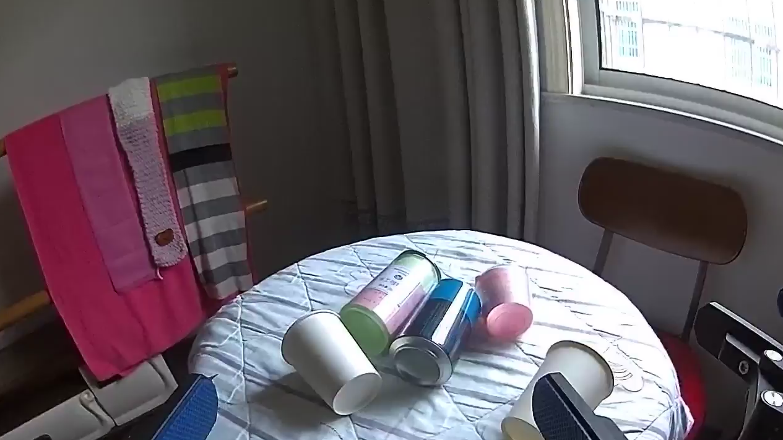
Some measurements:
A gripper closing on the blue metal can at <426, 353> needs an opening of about 57 mm.
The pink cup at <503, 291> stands 57 mm high.
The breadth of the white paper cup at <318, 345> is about 59 mm.
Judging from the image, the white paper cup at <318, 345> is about 104 mm long.
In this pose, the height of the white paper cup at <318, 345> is 64 mm.
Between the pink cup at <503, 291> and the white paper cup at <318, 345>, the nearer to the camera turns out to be the white paper cup.
